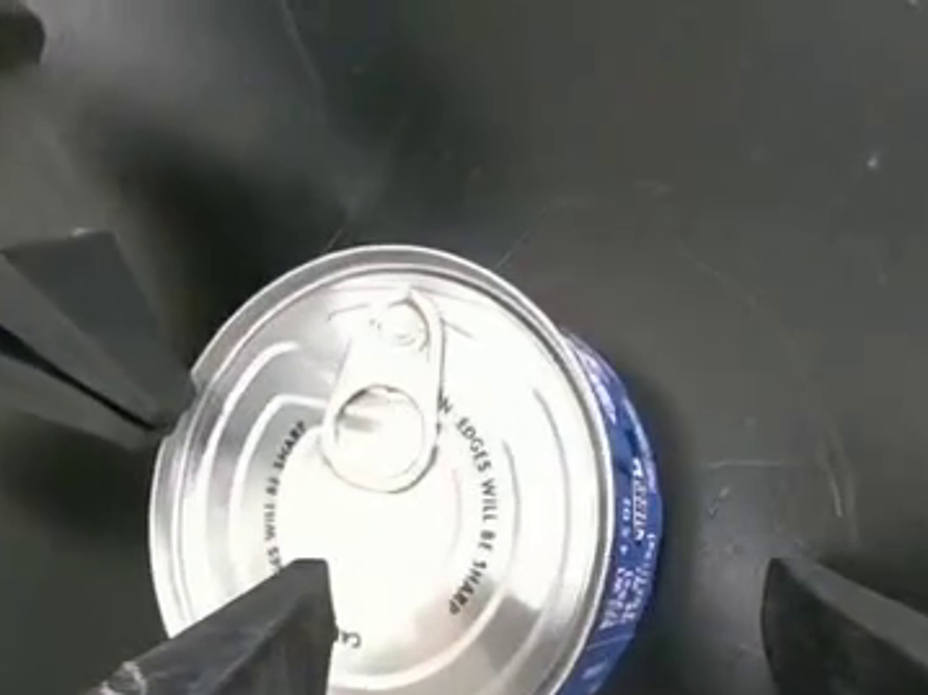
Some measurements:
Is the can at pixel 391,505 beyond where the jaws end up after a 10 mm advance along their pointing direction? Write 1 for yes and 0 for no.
1

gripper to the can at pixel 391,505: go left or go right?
Left

